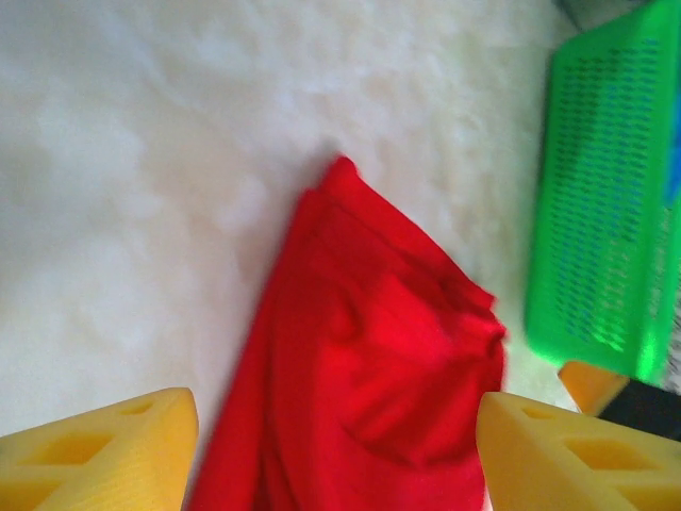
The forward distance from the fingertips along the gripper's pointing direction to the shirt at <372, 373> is 9.5 centimetres.
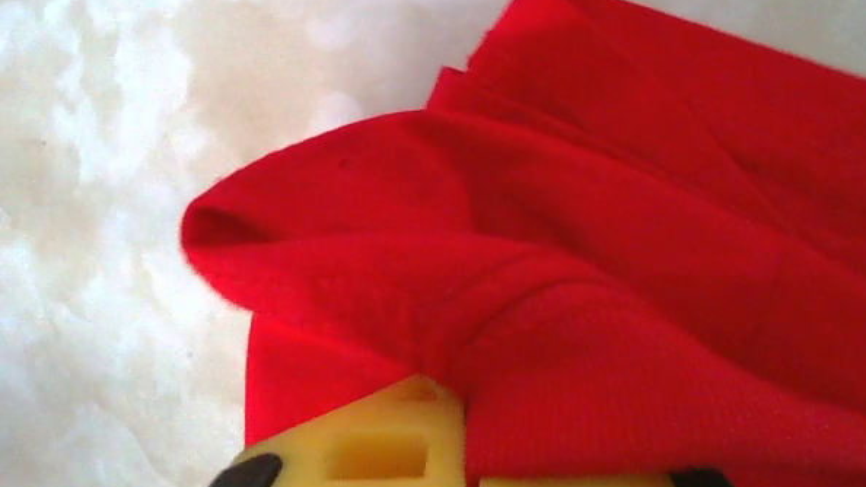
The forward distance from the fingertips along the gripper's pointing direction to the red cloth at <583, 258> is 1.4 centimetres.
